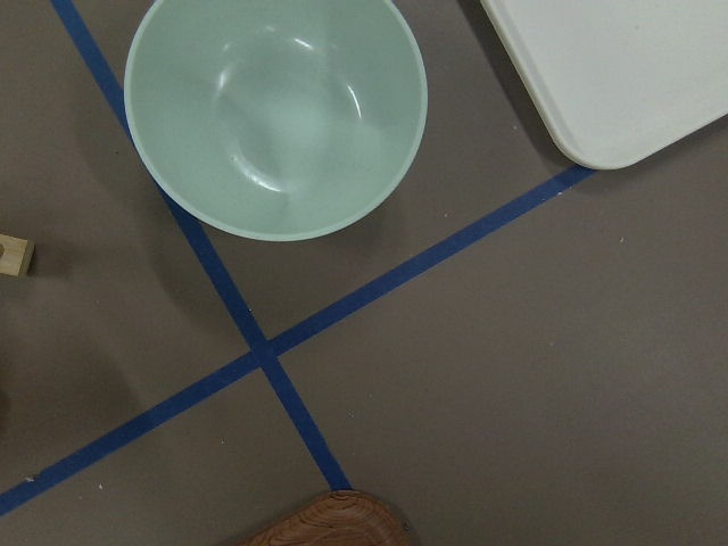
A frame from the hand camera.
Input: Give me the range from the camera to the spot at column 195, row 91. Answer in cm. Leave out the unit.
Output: 26.6
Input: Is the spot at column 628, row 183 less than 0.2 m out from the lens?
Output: no
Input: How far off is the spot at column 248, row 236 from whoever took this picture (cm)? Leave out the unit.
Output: 23.0
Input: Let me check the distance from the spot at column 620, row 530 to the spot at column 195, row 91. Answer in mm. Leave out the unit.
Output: 333
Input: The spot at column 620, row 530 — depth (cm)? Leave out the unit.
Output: 29.9
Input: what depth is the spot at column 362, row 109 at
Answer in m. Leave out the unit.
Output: 0.276
